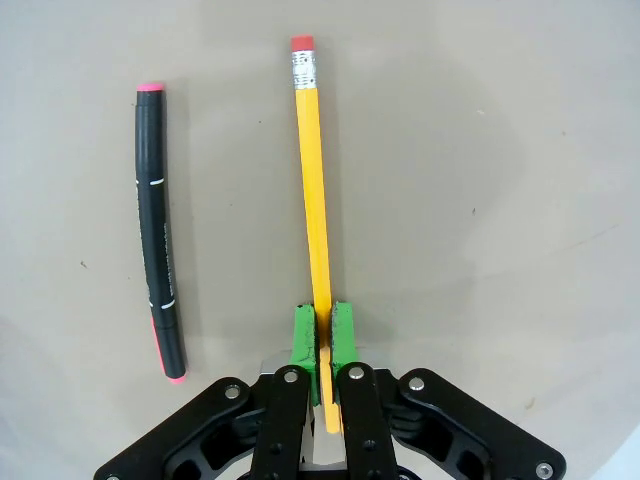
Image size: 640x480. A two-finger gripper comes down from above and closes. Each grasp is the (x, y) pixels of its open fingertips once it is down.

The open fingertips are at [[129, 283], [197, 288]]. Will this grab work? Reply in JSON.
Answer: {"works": true}

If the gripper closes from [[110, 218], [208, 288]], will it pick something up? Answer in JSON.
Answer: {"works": false, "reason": "slips"}

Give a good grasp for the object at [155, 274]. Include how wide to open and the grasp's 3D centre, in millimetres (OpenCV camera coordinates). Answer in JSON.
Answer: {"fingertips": [[122, 250], [197, 257]], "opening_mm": 33, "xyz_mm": [-63, 2, 132]}

